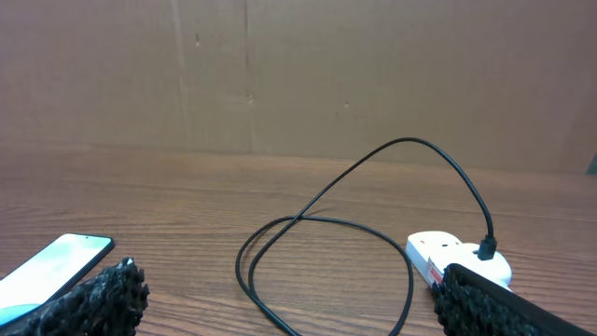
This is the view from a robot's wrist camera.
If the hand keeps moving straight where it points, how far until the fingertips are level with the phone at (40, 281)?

The approach depth from the fingertips to the phone at (40, 281) is about 165 mm.

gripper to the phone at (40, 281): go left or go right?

The phone at (40, 281) lies to the gripper's left.

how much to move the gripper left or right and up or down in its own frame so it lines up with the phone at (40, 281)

In the gripper's frame, pointing the fingers straight at the phone at (40, 281) calls for a shift of 272 mm left and 171 mm down.

